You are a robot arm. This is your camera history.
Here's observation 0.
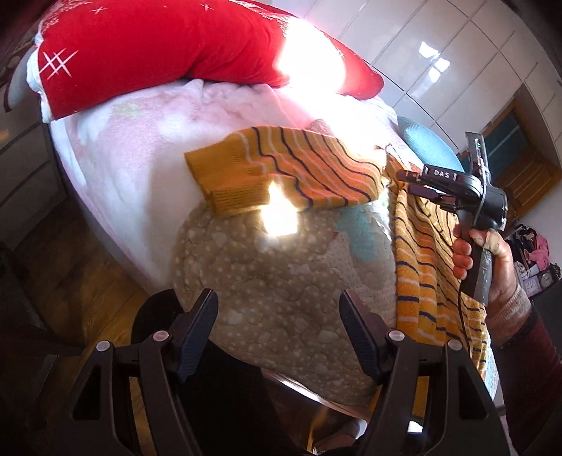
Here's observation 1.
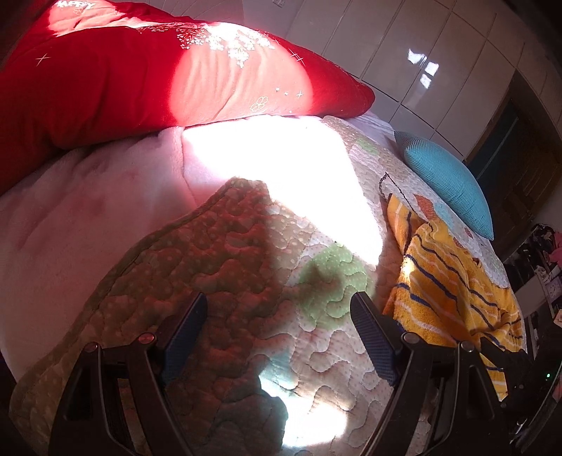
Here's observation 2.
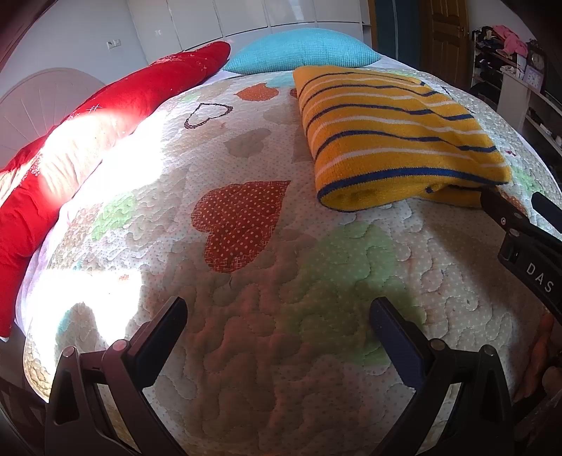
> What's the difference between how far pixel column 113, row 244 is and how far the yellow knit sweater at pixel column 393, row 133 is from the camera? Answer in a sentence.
Compared with the yellow knit sweater at pixel column 393, row 133, pixel column 113, row 244 is farther from the lens by 2.0 inches.
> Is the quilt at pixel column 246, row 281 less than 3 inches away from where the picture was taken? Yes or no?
No.
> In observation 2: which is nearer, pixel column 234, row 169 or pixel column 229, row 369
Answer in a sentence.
From the camera's viewpoint, the closer of pixel column 234, row 169 and pixel column 229, row 369 is pixel column 229, row 369.
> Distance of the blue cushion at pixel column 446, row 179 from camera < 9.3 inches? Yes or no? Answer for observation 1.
No.
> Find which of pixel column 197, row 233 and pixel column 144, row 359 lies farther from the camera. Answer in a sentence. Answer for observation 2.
Given pixel column 197, row 233 and pixel column 144, row 359, the farther one from the lens is pixel column 197, row 233.
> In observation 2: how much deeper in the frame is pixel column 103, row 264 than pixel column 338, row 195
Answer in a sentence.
Subtracting the depth of pixel column 338, row 195 from that of pixel column 103, row 264 gives 1.5 inches.
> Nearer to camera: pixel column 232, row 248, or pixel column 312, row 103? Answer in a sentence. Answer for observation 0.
Looking at pixel column 232, row 248 and pixel column 312, row 103, the camera sits closer to pixel column 232, row 248.
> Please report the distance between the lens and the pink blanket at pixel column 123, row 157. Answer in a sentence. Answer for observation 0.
Looking through the camera, the pink blanket at pixel column 123, row 157 is about 5.9 inches away.
